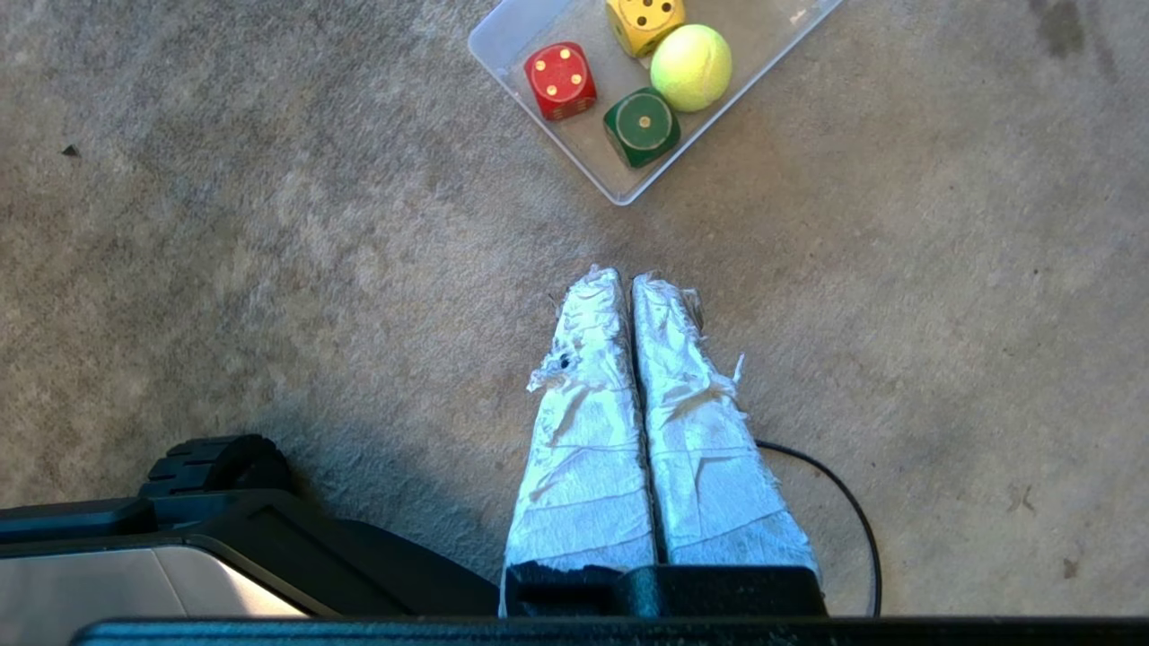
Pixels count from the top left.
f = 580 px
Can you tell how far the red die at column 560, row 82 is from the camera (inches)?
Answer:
Approximately 18.4 inches.
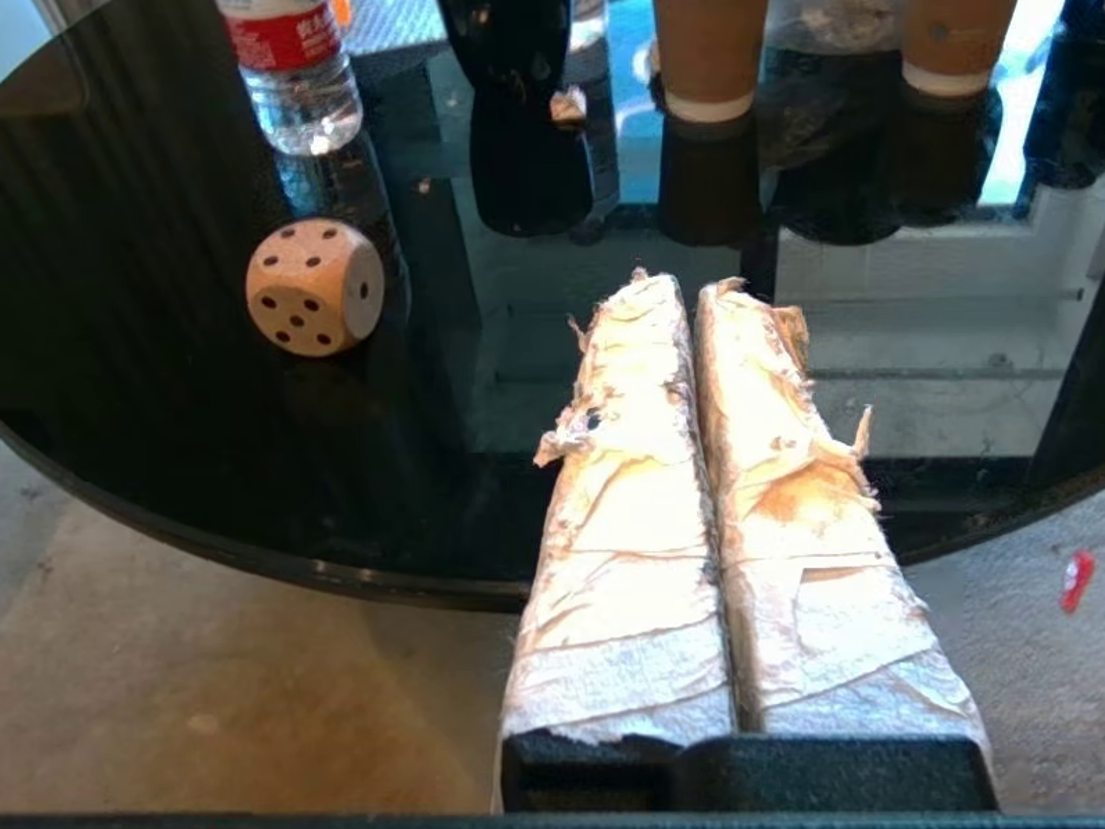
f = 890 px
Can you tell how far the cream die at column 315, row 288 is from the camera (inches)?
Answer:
Approximately 16.5 inches.
